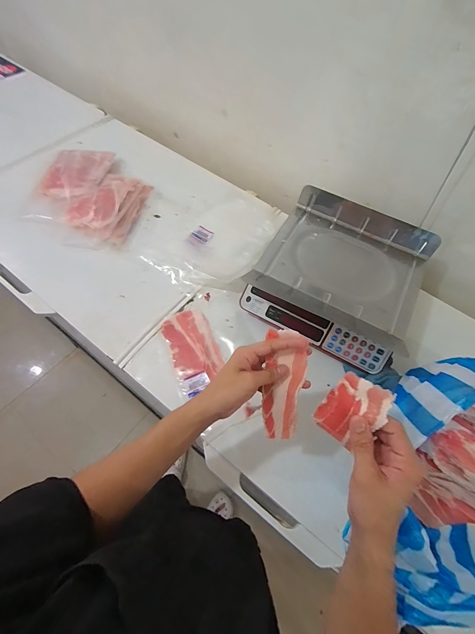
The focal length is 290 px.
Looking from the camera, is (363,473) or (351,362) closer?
(363,473)

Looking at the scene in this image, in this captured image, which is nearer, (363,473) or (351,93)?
(363,473)

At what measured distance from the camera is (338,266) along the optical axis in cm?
67.7

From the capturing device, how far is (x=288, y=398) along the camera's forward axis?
1.404ft

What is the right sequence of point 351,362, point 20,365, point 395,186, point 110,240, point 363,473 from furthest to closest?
point 20,365 > point 110,240 > point 395,186 > point 351,362 > point 363,473

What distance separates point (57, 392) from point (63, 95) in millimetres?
1508

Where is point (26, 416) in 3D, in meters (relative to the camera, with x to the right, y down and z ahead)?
(-1.153, 0.541, 1.566)

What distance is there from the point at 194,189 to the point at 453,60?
2.189 feet

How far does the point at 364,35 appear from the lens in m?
0.588

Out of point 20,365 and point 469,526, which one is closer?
point 469,526

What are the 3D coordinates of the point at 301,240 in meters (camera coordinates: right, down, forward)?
(0.157, -0.187, 0.701)

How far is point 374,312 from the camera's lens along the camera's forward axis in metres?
0.610

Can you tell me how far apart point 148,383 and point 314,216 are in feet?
1.874

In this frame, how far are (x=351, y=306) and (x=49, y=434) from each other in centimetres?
164.7

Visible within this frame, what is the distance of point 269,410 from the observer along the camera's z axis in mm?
441

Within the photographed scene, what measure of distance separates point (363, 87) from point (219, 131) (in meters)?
0.496

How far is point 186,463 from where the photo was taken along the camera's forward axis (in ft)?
4.681

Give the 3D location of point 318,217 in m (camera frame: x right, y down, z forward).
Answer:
(0.208, -0.254, 0.732)

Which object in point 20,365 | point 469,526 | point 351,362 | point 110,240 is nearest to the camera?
point 469,526

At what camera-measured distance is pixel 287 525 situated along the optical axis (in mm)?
538

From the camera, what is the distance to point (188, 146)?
108.3cm

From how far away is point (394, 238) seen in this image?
2.303ft

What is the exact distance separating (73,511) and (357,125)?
0.918 metres
